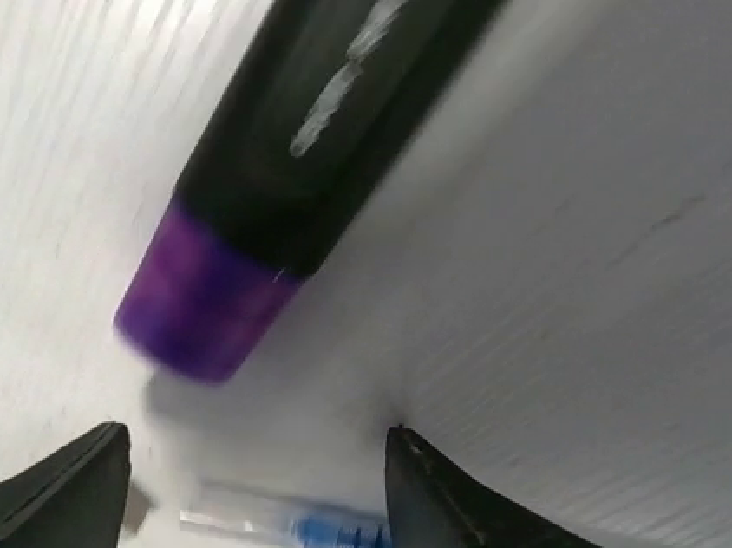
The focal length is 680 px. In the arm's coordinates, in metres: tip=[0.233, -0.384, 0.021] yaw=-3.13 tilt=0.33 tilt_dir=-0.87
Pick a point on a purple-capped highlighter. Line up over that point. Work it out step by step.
Purple-capped highlighter: pixel (370, 26)
Where the gripper would land: (261, 420)
Gap right in the image ≈ 0.021 m
Gap up in the image ≈ 0.086 m
Image right, in the arm's axes = (cos(yaw), sin(yaw)) = (cos(-3.13), sin(-3.13)) = (-1.000, -0.012)
Image up, in the arm's axes = (-sin(yaw), cos(yaw)) = (0.012, -1.000)
Move = gap right · image right + gap up · image up = 0.021 · (-1.000, -0.012) + 0.086 · (0.012, -1.000) = (-0.020, -0.086) m
Target = tip + move = (0.233, -0.384) + (-0.020, -0.086) = (0.213, -0.470) m
Length of the move = √((-0.020)² + (-0.086)²) = 0.088 m
Lined up before moving (within 0.02 m)? 0.088 ≥ 0.02, so no
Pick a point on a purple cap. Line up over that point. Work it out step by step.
Purple cap: pixel (200, 304)
Where the gripper would land: (261, 420)
Gap right in the image ≈ -0.005 m
Gap up in the image ≈ 0.042 m
Image right, in the arm's axes = (cos(yaw), sin(yaw)) = (cos(-3.13), sin(-3.13)) = (-1.000, -0.012)
Image up, in the arm's axes = (-sin(yaw), cos(yaw)) = (0.012, -1.000)
Move = gap right · image right + gap up · image up = -0.005 · (-1.000, -0.012) + 0.042 · (0.012, -1.000) = (0.006, -0.042) m
Target = tip + move = (0.233, -0.384) + (0.006, -0.042) = (0.239, -0.426) m
Length of the move = √(0.006² + (-0.042)²) = 0.042 m
Lined up before moving (within 0.02 m)? 0.042 ≥ 0.02, so no
